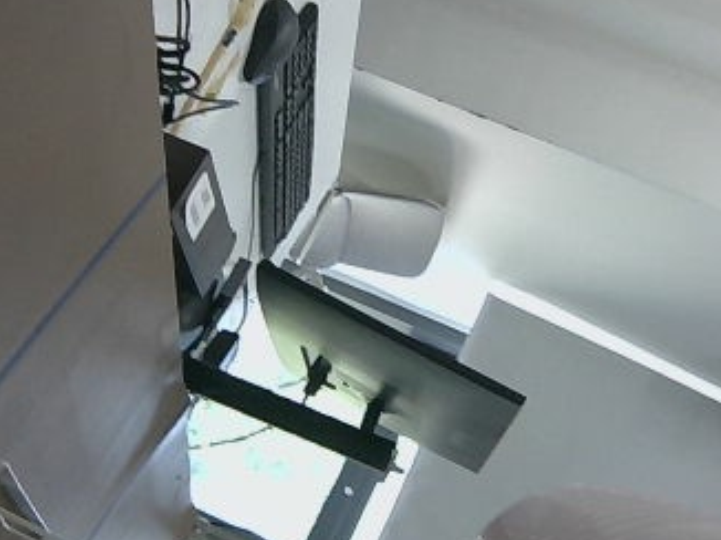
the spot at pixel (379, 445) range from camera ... 50.7 inches
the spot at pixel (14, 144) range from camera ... 23.8 inches
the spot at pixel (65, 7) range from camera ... 23.3 inches
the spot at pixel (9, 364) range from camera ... 28.4 inches
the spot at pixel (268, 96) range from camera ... 50.6 inches
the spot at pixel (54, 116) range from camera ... 24.9 inches
